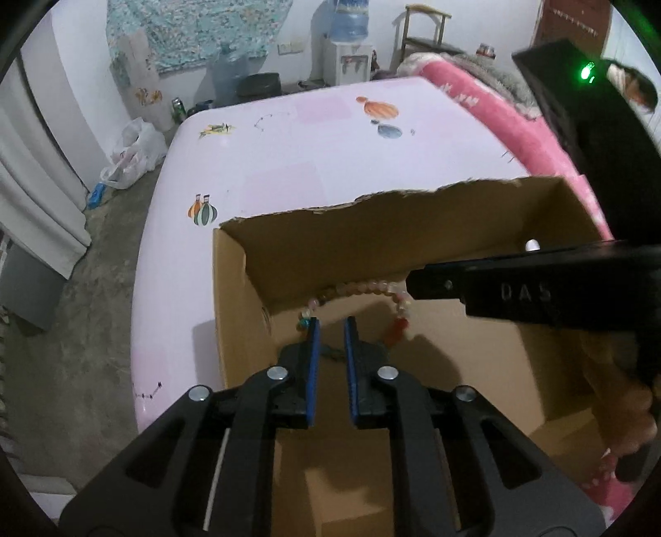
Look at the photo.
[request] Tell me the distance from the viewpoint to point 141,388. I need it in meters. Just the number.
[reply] 0.172
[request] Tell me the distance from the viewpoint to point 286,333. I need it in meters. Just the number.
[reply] 0.207
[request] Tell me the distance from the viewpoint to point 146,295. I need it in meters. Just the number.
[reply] 0.218
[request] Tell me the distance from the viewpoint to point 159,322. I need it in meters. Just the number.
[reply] 0.206
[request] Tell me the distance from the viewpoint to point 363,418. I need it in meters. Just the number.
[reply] 0.063
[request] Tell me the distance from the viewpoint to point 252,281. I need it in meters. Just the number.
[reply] 0.178
